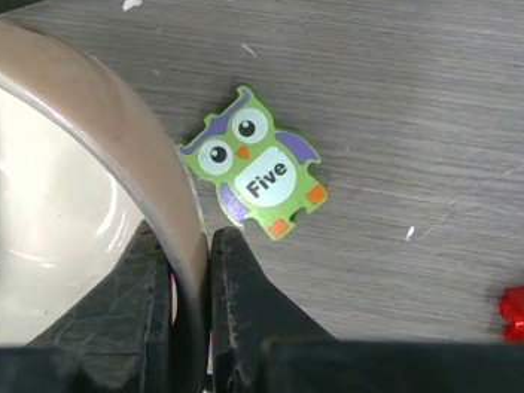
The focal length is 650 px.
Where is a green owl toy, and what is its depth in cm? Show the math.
Location: (253, 158)
Edges: (206, 117), (298, 209)
Size in pixels = √((298 - 206)² + (209 - 117)²) = 130 px
True size ≈ 6.3 cm
Distance = focal length · true size / size in pixels = 650 · 6.3 / 130 = 31.5 cm
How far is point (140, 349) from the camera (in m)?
0.079
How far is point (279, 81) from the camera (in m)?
0.327
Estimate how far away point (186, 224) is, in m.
0.113
